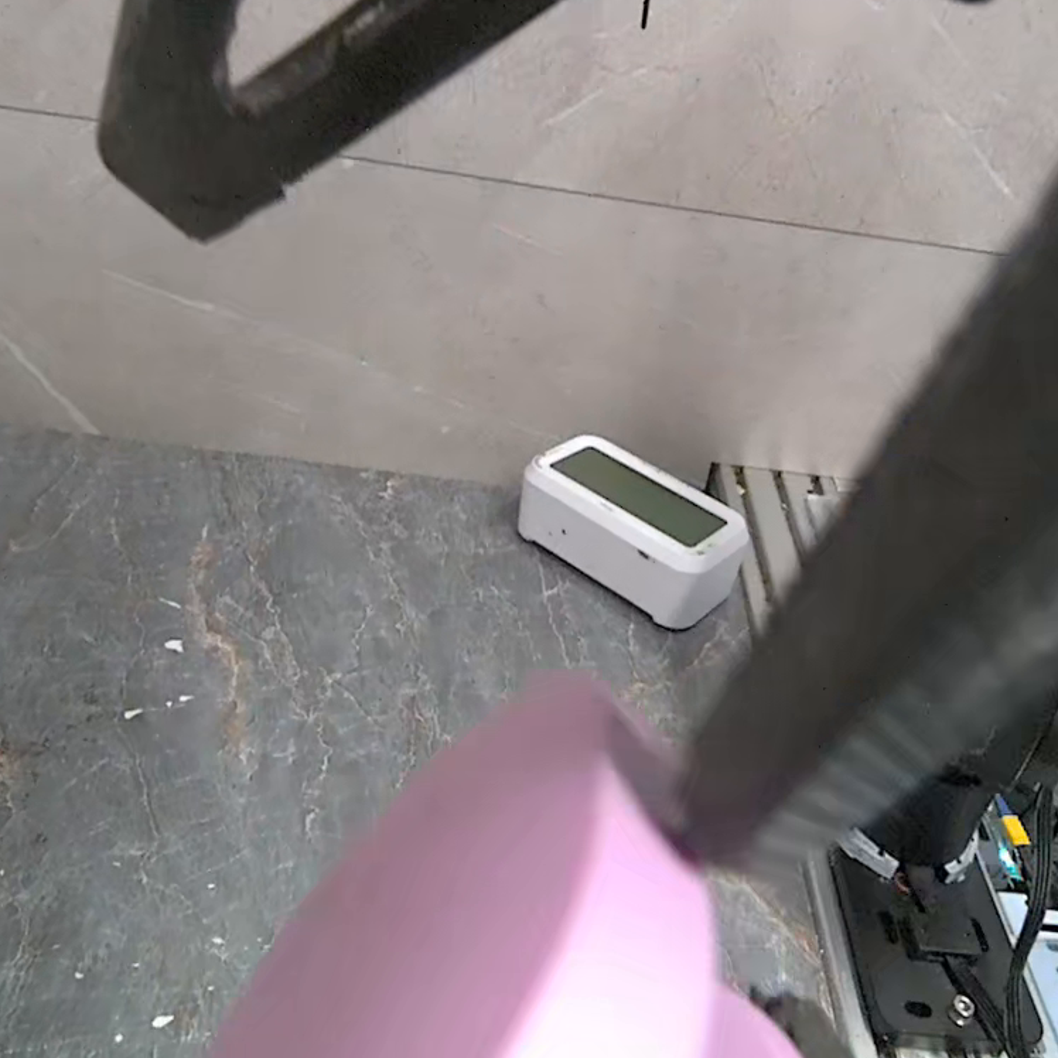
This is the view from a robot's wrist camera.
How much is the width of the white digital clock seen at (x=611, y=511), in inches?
3 inches.
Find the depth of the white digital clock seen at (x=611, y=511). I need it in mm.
570 millimetres.
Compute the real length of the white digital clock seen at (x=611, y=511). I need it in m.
0.14 metres.
